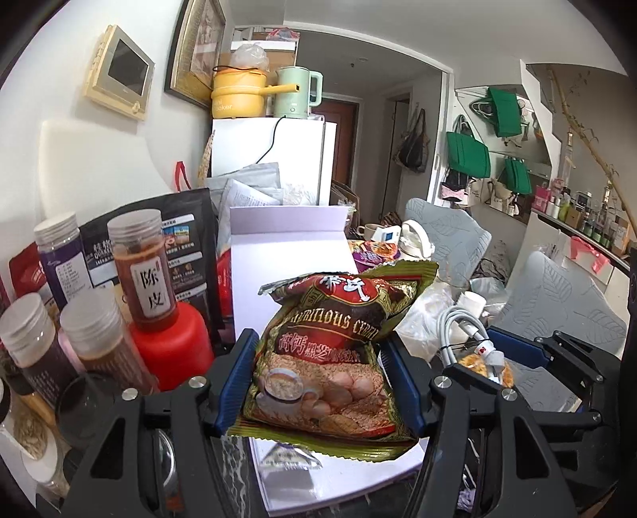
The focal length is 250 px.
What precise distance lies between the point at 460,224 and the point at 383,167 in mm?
2592

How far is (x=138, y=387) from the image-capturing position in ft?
0.512

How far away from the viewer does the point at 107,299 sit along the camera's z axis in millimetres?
140

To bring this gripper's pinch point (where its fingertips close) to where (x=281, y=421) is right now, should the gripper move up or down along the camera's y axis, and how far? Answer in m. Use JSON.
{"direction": "down", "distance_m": 0.023}

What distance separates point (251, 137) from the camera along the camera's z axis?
837 mm

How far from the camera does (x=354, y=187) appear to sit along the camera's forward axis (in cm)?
379.8

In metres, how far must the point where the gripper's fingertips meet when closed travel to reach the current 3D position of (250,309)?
0.255

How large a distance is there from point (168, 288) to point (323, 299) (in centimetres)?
19.8

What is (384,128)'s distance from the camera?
2742mm

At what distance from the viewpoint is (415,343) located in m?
0.353

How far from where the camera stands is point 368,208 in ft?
11.349

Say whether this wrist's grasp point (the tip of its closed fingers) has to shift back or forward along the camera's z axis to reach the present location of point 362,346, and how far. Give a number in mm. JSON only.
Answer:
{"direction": "back", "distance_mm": 37}

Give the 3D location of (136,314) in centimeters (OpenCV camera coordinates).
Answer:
(-18.4, 4.6, 19.7)

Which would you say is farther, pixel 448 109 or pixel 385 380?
pixel 448 109

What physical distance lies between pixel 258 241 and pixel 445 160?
6.169 feet

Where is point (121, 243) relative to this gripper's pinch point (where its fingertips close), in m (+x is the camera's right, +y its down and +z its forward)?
(-0.176, -0.059, 0.037)

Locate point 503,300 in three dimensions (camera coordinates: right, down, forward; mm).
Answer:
(1391, 231, 1429)

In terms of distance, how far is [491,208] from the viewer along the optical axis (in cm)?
187.9

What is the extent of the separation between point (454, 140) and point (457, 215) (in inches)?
47.05

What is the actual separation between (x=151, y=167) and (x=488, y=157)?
2222 millimetres

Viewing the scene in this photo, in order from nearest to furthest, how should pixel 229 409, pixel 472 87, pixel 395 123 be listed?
pixel 229 409 < pixel 472 87 < pixel 395 123

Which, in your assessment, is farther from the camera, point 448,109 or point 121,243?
point 448,109

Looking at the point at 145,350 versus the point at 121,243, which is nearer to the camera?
the point at 121,243

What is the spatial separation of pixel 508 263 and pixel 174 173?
2265 millimetres

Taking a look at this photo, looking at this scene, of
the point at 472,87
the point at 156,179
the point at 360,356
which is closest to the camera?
the point at 360,356

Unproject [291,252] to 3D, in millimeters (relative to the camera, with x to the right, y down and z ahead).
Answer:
(-46, -32, 438)

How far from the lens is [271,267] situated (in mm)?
411
